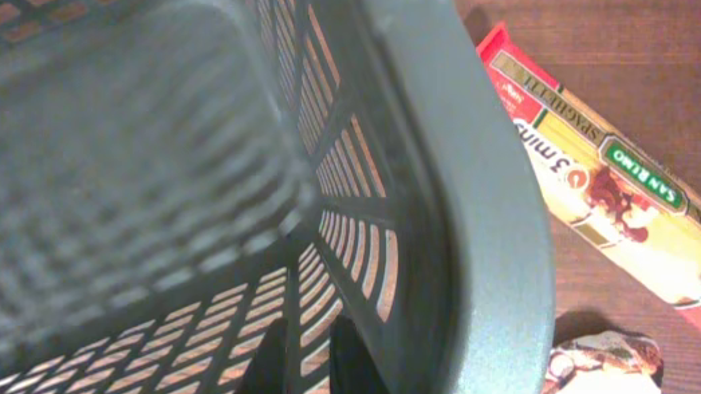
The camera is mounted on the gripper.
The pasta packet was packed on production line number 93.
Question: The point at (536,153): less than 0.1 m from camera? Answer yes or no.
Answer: No.

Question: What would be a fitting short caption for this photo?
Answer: Grey basket on a wooden surface

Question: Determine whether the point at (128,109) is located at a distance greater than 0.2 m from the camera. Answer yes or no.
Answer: Yes.

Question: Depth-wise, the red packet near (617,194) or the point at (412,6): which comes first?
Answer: The point at (412,6).

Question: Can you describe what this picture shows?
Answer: A close view of a grey plastic basket with slotted sides on a brown wooden surface, with packaged items lying to its right.

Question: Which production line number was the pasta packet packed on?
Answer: Line number 93

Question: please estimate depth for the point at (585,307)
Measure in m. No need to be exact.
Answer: ~0.38 m.

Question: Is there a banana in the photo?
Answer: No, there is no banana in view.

